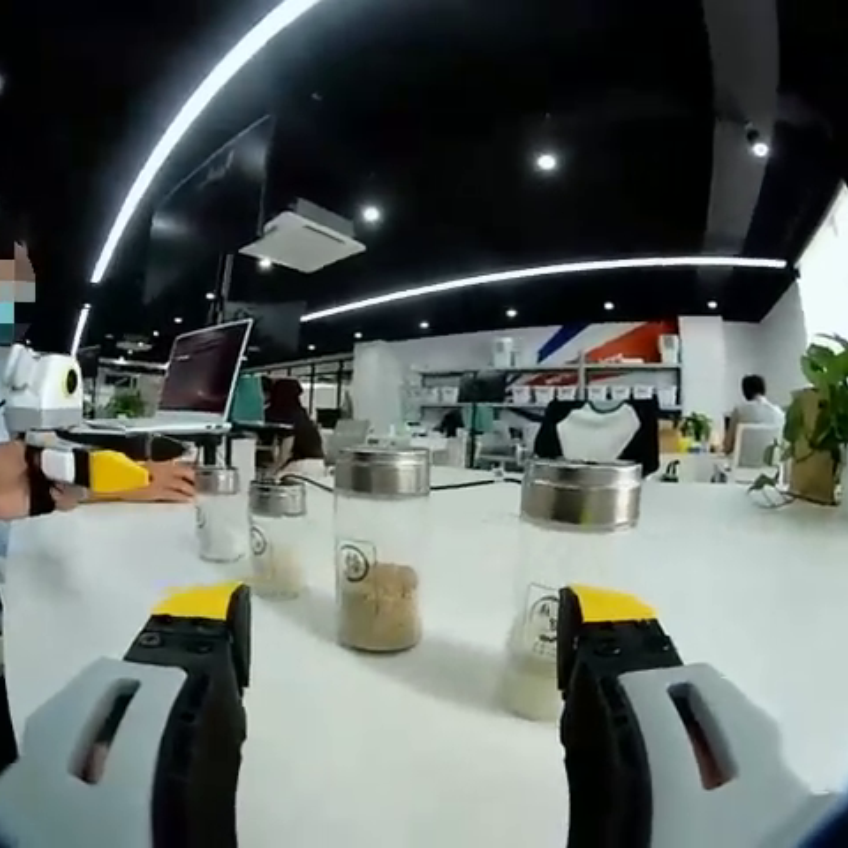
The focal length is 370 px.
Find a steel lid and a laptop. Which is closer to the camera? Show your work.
Steel lid: pixel (370, 469), depth ≈ 18.9 cm
Laptop: pixel (205, 361), depth ≈ 80.6 cm
Comparison: 18.9 < 80.6
Closer to the camera: steel lid
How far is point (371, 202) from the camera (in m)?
3.124
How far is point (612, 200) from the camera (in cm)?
254.7
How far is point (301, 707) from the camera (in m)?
0.133
